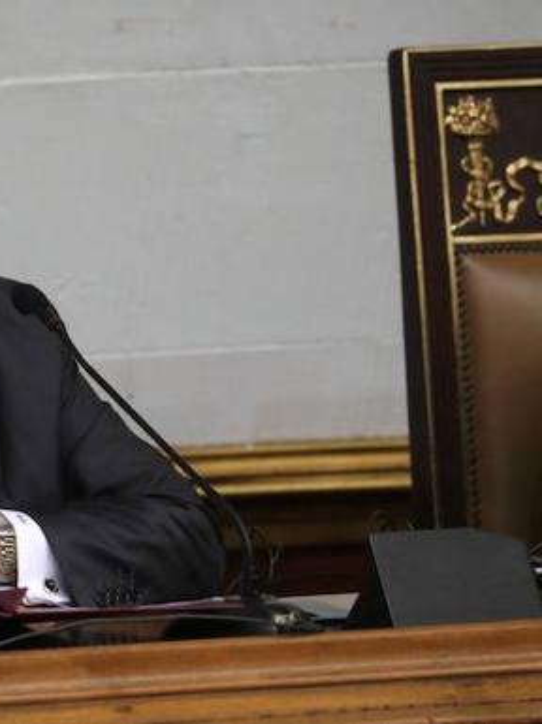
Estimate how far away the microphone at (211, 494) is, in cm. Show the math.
Edges: (17, 283), (265, 608)
Actual size across the view ≈ 30.7 cm
Size in the image = √((265 − 17)² + (608 − 283)²) = 409 px
Focal length ≈ 7690 px
Distance = focal length × actual size / size in the image = 7690 × 30.7 / 409 = 577.2 cm
